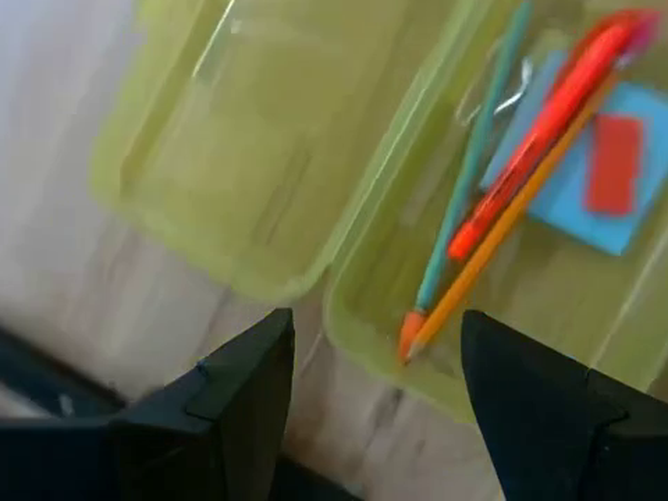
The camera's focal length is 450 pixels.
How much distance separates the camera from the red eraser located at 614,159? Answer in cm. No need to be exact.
22 centimeters
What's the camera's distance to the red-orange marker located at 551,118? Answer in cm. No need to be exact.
22 centimeters
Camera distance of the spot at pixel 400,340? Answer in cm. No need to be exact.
24 centimeters
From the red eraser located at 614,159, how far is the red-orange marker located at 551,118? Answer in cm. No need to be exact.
4 centimeters
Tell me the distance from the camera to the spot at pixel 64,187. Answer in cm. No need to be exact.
28 centimeters
